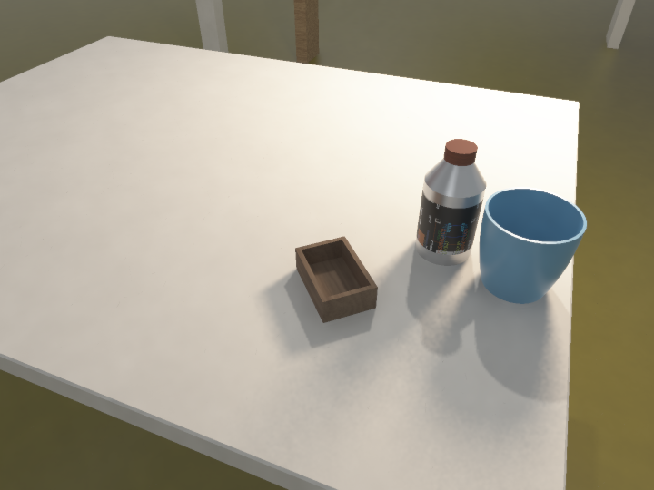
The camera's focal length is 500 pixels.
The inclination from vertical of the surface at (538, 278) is 8°.
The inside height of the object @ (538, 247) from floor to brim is 0.084 metres.
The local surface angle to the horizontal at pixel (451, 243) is 90°.
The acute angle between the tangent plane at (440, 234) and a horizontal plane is 90°.
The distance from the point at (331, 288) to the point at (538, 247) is 0.194 metres.
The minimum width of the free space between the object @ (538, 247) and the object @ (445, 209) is 0.008 metres.
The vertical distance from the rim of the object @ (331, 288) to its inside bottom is 0.023 metres.
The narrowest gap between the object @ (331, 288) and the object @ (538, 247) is 0.107 metres.
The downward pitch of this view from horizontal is 40°.
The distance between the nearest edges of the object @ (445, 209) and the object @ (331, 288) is 0.077 metres.
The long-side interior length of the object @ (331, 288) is 0.072 metres.
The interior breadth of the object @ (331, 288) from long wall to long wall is 0.045 metres.
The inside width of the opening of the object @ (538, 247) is 0.083 metres.
